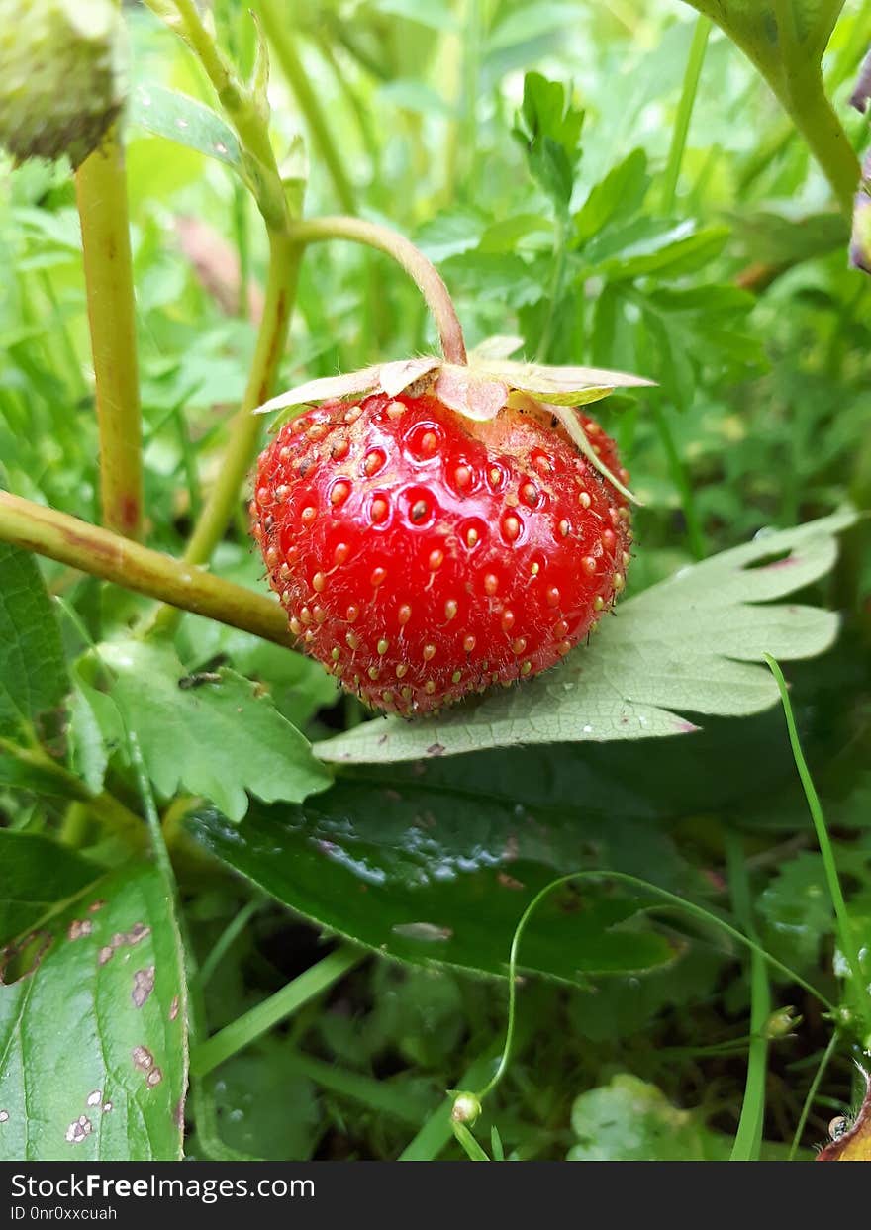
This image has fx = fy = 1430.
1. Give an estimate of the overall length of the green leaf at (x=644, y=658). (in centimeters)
Lengthwise, the green leaf at (x=644, y=658) comes in at around 4.8 cm.
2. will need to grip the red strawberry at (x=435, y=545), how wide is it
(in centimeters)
The true width of the red strawberry at (x=435, y=545) is 2.9 cm.
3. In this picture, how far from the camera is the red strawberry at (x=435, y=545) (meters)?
Measured from the camera, the red strawberry at (x=435, y=545) is 0.109 m away.
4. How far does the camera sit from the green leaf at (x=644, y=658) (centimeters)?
Along the camera's viewing axis, the green leaf at (x=644, y=658) is 11.9 cm out.
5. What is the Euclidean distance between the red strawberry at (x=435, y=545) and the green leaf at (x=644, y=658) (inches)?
The distance of the red strawberry at (x=435, y=545) from the green leaf at (x=644, y=658) is about 0.9 in.
